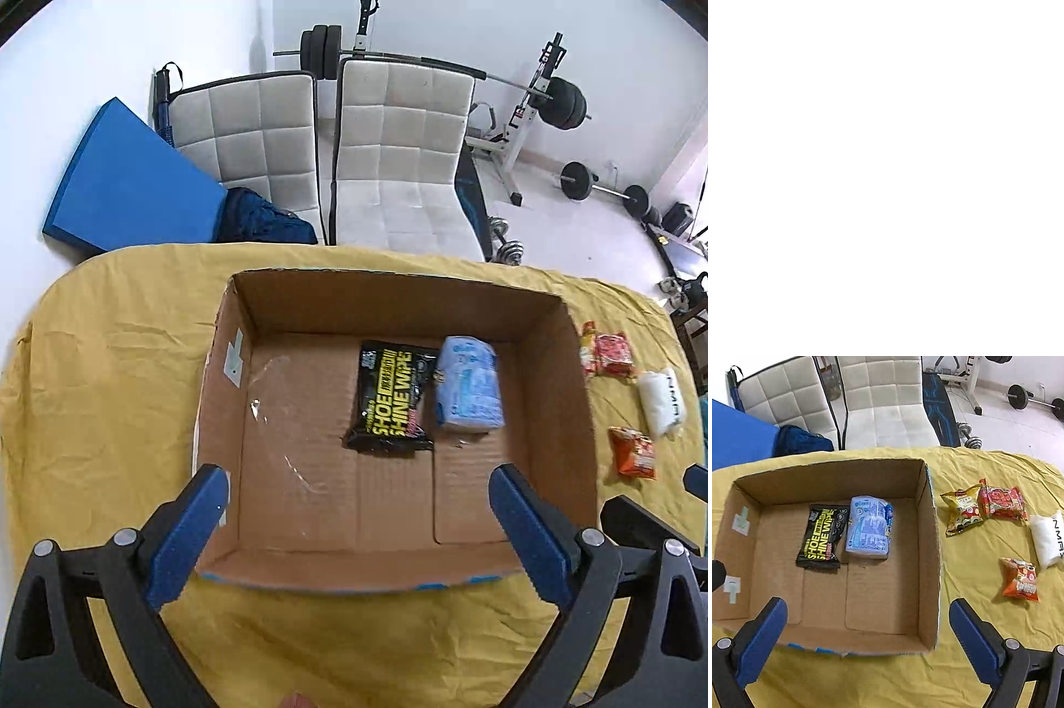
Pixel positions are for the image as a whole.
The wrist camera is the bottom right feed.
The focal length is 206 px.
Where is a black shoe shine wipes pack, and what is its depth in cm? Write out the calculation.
Pixel: (822, 538)
Edge pixels: (816, 570), (828, 505)
Apparent size = sqrt((828 - 816)**2 + (570 - 505)**2) = 66 px
True size ~ 12.0 cm
Depth = focal length * true size / apparent size = 206 * 12.0 / 66 = 37.5 cm
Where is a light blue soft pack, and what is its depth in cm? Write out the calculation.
Pixel: (869, 527)
Edge pixels: (866, 557), (873, 497)
Apparent size = sqrt((873 - 866)**2 + (557 - 497)**2) = 60 px
True size ~ 9.8 cm
Depth = focal length * true size / apparent size = 206 * 9.8 / 60 = 33.6 cm
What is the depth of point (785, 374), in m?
0.58
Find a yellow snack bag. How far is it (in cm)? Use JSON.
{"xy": [962, 511], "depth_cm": 31.2}
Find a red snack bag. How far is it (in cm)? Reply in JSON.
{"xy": [1002, 502], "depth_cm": 32.8}
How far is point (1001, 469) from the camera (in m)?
0.37
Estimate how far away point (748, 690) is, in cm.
28.6
